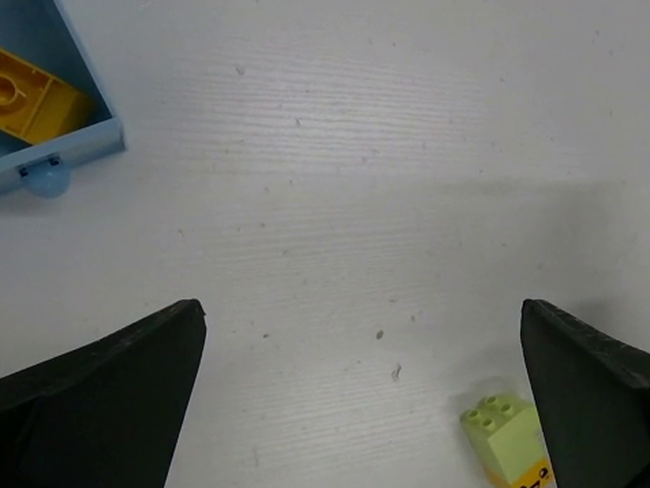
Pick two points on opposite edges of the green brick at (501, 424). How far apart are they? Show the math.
True span ≈ 5.1 cm
Opposite edges: (484, 398), (529, 466)
Apparent span = sqrt((529 - 484)^2 + (466 - 398)^2) = 82 px
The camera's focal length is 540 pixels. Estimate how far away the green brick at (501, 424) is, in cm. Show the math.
Distance from the camera = focal length * true span / apparent span = 540 * 5.1 / 82 = 33.6 cm
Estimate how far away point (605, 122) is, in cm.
39.7
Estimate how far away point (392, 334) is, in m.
0.335
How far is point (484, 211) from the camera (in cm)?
35.7
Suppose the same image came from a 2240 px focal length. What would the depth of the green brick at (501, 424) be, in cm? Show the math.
Distance from the camera = focal length * true span / apparent span = 2240 * 5.1 / 82 = 139.3 cm
